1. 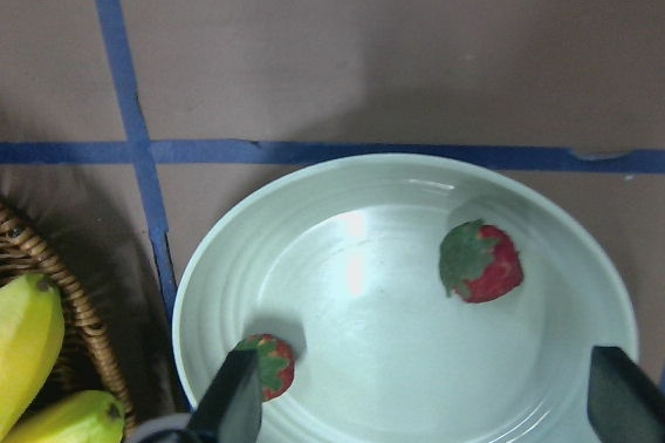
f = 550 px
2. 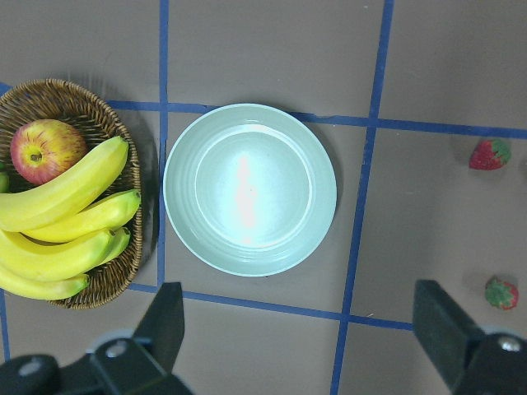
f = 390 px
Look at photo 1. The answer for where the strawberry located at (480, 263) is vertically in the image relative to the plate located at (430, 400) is up.
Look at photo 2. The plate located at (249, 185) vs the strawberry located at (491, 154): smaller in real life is the strawberry.
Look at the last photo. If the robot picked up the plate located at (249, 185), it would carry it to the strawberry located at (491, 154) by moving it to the right in the frame.
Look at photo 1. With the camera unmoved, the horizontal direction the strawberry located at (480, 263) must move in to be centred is left.
